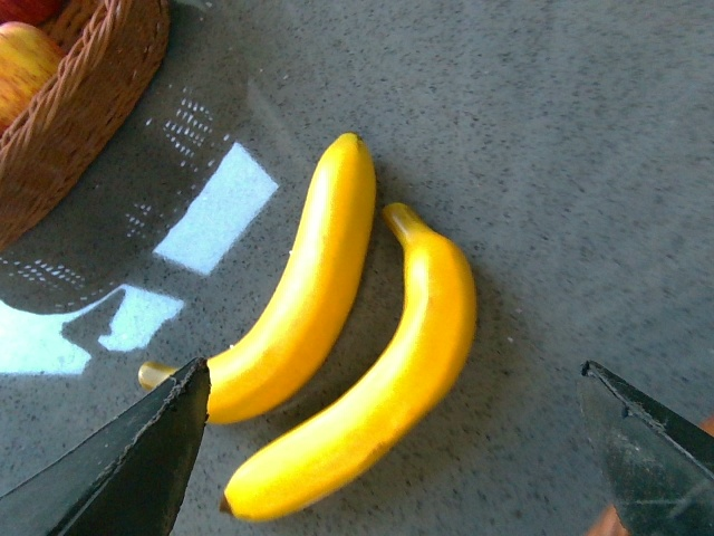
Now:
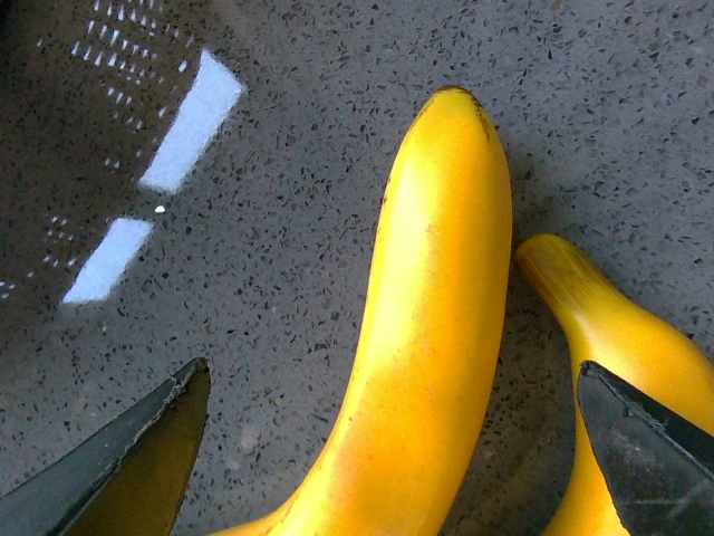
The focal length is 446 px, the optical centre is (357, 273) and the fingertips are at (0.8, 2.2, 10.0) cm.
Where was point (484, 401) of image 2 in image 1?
[355, 283]
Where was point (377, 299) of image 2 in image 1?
[302, 240]
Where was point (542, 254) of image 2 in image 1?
[393, 211]
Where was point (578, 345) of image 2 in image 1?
[403, 251]
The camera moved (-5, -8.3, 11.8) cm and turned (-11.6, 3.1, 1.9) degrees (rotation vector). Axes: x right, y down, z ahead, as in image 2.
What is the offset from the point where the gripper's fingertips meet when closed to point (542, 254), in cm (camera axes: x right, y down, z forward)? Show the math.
In image 1: (393, 211)
Lens distortion: small
Without the rotation = (393, 211) rotated by (11.6, -3.1, -1.9) degrees = (366, 114)
Disparity in x = 366 - 542 = -176 px
Pixels from centre = 366 - 357 = 9 px
Depth = (focal length * move right - pixels from centre * move ahead) / disparity = (446 * (-5) - 9 * 11.8) / (-176) = (-2230 - 106.2) / (-176) = -2336.2 / (-176) = 13.3 cm
Right of the camera = (x - centre x) * depth / focal length = (542 - 357) * 13.3 / 446 = 5.5 cm
Down from the camera = (y - centre y) * depth / focal length = (254 - 273) * 13.3 / 446 = -0.6 cm
Offset = (right, down, depth) - fingertips = (5.5, -0.6, 13.3) - (0.8, 2.2, 10.0) = (4.7, -2.8, 3.3) cm
Between the fingers? no
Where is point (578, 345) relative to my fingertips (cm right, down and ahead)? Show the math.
In image 1: (403, 251)
Lens distortion: small
Without the rotation = (403, 251) rotated by (11.6, -3.1, -1.9) degrees = (377, 157)
Disparity in x = 377 - 578 = -201 px
Pixels from centre = 377 - 357 = 20 px
Depth = (focal length * move right - pixels from centre * move ahead) / disparity = (446 * (-5) - 20 * 11.8) / (-201) = (-2230 - 236) / (-201) = -2466 / (-201) = 12.3 cm
Right of the camera = (x - centre x) * depth / focal length = (578 - 357) * 12.3 / 446 = 6.1 cm
Down from the camera = (y - centre y) * depth / focal length = (345 - 273) * 12.3 / 446 = 2.0 cm
Offset = (right, down, depth) - fingertips = (6.1, 2.0, 12.3) - (0.8, 2.2, 10.0) = (5.3, -0.2, 2.3) cm
Between the fingers? no
